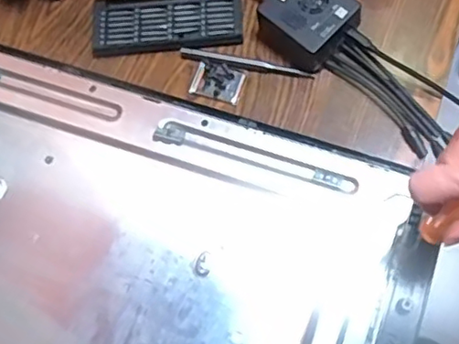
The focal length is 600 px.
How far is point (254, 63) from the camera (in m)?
0.616
